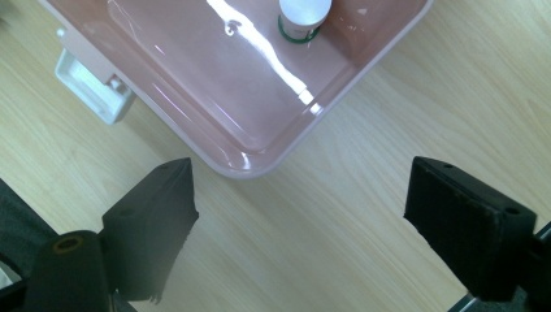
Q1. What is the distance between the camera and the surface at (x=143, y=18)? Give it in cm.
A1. Somewhere near 26.2 centimetres.

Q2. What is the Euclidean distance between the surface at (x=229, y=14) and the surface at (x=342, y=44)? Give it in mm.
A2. About 110 millimetres apart.

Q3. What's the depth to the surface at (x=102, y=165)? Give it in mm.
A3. Depth: 275 millimetres.

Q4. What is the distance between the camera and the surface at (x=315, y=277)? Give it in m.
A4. Looks like 0.289 metres.

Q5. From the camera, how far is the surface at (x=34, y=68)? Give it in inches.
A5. Maybe 10.5 inches.

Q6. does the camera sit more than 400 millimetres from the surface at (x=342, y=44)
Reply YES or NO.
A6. NO

